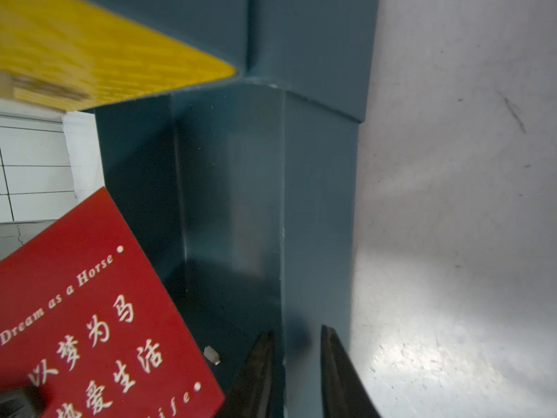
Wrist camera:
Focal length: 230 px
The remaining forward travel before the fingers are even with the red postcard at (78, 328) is 1.8 centimeters.
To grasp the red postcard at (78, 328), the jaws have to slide left.
